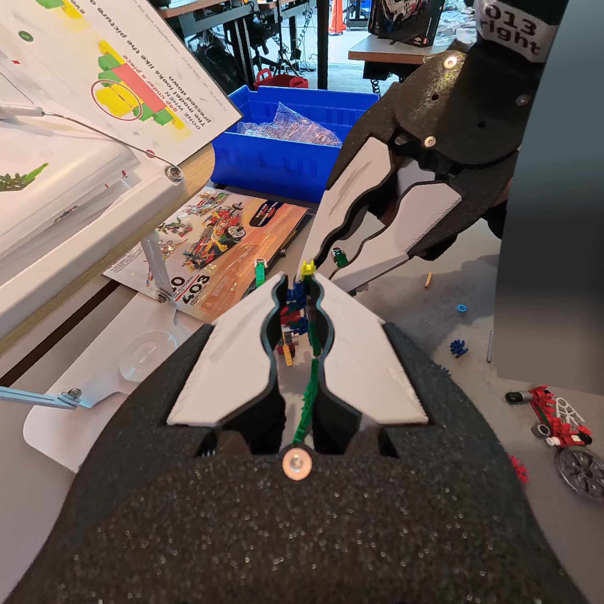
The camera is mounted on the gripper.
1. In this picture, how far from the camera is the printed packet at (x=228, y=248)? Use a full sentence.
The printed packet at (x=228, y=248) has a depth from the camera of 14.8 in.
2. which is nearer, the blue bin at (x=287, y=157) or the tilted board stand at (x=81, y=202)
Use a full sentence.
In this photo, of the blue bin at (x=287, y=157) and the tilted board stand at (x=81, y=202), the one closer to the camera is the tilted board stand.
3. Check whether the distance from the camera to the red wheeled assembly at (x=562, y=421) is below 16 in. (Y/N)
Y
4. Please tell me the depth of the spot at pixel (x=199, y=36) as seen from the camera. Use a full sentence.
The spot at pixel (x=199, y=36) lies at roughly 95.0 in from the camera.
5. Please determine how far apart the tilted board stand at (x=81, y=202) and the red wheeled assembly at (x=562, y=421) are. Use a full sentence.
Going straight from the tilted board stand at (x=81, y=202) to the red wheeled assembly at (x=562, y=421) covers 16.2 in.
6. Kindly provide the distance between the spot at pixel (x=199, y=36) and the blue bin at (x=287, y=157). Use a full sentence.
The direct distance between the spot at pixel (x=199, y=36) and the blue bin at (x=287, y=157) works out to 126.3 in.
